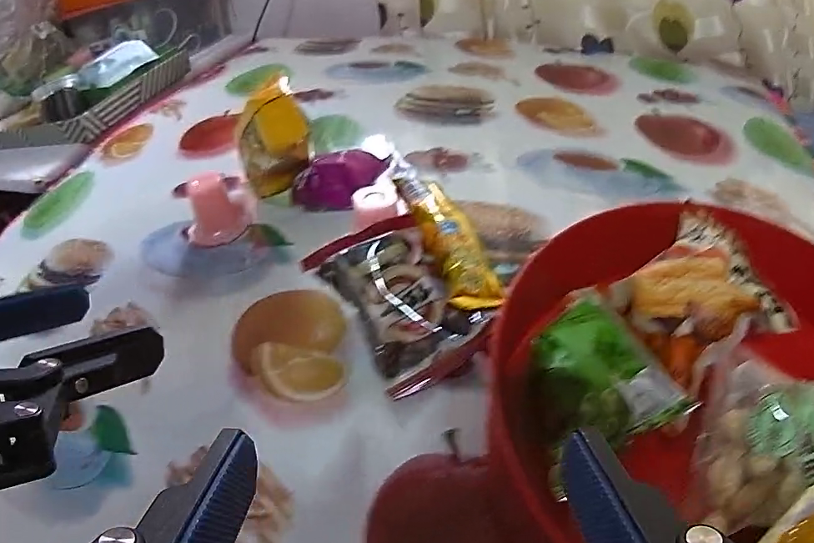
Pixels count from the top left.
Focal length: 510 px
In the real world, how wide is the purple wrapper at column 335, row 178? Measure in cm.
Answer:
approximately 5.6 centimetres
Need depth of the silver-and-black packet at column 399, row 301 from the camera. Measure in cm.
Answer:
approximately 25.8 centimetres
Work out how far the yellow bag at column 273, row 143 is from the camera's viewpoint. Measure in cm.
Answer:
approximately 31.4 centimetres
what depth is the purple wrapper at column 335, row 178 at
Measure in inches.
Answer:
approximately 13.3 inches
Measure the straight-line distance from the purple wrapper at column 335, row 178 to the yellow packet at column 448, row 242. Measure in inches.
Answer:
approximately 4.1 inches
